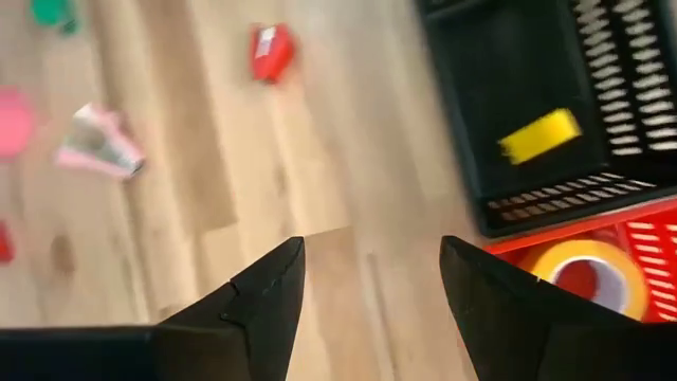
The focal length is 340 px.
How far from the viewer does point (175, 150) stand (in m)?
0.26

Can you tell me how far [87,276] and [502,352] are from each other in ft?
1.03

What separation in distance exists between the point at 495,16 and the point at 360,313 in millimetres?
219

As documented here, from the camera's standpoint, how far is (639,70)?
18.0cm

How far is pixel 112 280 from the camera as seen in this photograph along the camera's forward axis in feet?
0.88

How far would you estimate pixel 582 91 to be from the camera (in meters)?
0.21

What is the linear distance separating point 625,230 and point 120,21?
15.33 inches

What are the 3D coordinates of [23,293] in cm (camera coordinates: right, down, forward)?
(-26.5, 8.6, 28.0)

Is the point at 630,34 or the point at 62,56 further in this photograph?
the point at 62,56

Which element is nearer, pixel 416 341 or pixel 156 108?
pixel 416 341

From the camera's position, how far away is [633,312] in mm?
189

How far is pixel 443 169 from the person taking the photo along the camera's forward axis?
232 mm

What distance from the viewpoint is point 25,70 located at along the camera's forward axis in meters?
0.28

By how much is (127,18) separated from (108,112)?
7.6 centimetres

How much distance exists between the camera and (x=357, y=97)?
24.0 cm

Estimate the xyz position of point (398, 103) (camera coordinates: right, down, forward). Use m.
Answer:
(0.038, -0.060, 0.236)

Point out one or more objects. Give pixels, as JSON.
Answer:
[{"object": "yellow ring-shaped tape roll", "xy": [581, 269]}]

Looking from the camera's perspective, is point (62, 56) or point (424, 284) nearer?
point (424, 284)
